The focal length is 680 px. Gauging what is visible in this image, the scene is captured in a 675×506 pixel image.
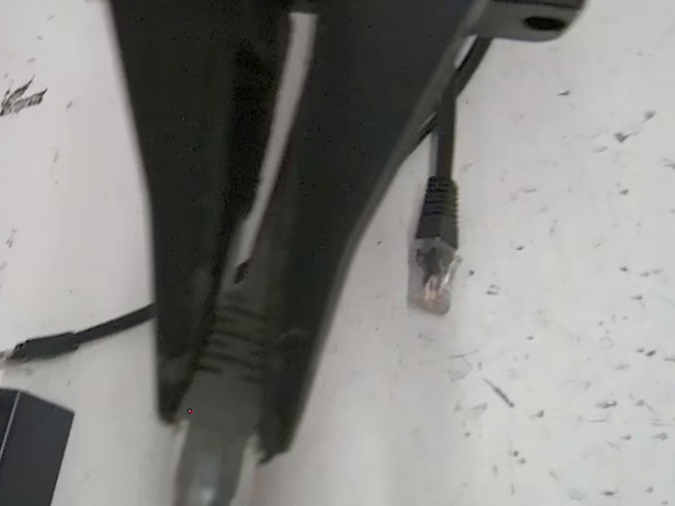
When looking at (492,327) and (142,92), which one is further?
(492,327)

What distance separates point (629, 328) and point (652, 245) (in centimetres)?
2.5

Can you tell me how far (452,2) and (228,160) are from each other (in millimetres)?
34

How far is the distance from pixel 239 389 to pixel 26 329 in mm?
266

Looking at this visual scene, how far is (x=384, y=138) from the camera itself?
0.282 ft

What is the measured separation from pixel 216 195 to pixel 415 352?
0.512ft

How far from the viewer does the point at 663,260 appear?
221 mm

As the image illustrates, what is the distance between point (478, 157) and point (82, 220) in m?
0.20

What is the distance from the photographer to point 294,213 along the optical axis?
8.9 cm

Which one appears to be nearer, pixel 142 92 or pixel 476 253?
pixel 142 92

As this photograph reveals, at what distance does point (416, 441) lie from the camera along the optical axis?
0.23m

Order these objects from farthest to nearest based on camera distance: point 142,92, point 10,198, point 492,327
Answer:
point 10,198
point 492,327
point 142,92

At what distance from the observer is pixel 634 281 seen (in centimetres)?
22.1

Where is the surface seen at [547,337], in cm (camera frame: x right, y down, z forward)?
(6.0, 2.4, 22.3)

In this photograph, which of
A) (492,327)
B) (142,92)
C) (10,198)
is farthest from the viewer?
(10,198)

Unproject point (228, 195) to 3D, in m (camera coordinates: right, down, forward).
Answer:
(-0.016, -0.008, 0.099)

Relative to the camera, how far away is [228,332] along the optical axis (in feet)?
0.35

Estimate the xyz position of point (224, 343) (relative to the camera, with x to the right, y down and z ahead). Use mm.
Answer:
(-18, 13, 106)

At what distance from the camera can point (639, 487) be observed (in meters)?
0.20

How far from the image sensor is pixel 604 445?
8.10 inches

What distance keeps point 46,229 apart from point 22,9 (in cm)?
20.8

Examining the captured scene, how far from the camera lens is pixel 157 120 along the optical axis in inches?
3.48
